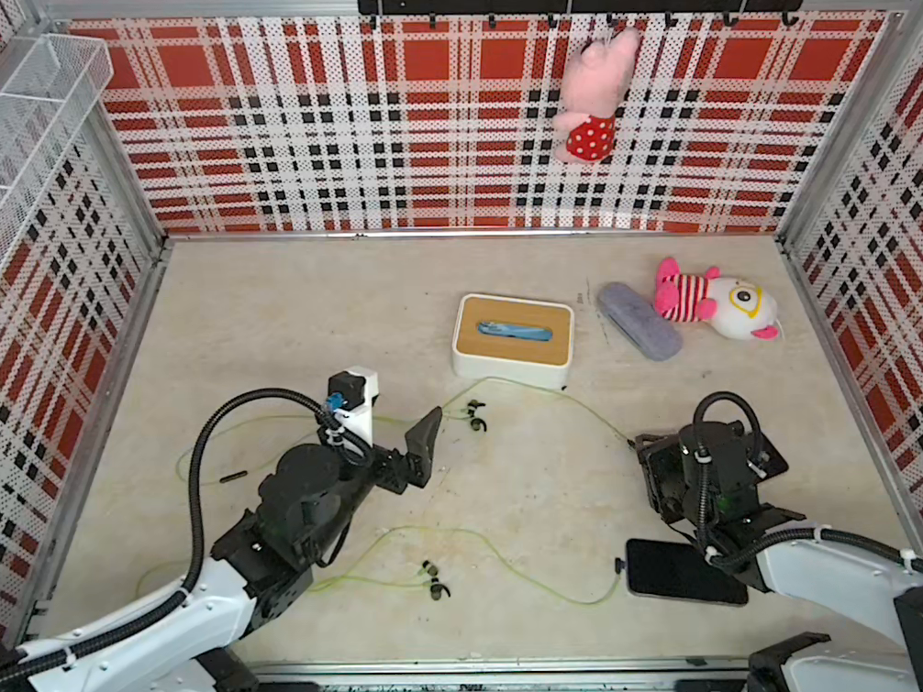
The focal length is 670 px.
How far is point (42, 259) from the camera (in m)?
0.947
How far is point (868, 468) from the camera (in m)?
0.957
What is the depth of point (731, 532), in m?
0.661
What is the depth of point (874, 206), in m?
1.039
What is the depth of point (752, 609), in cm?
82.7
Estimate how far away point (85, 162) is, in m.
1.070
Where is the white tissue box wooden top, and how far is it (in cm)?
(529, 342), 106.0 cm
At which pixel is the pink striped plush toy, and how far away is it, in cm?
(739, 309), 102.8 cm
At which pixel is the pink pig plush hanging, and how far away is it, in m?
(594, 80), 0.933 m
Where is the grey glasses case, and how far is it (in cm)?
(629, 311), 108.6 cm
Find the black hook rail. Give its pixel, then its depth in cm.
(732, 3), 89.2 cm
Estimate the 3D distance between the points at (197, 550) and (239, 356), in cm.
52.4
